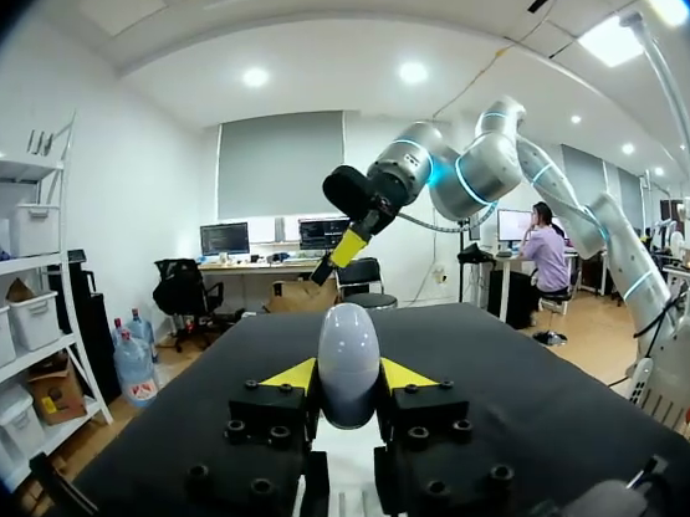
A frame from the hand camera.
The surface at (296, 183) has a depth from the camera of 2.9 m.
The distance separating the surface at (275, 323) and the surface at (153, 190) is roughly 2.3 m.
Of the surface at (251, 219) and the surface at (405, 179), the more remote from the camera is the surface at (251, 219).
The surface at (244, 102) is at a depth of 2.4 m.
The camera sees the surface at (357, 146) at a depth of 2.9 m.
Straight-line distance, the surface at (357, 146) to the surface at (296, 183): 0.8 m.
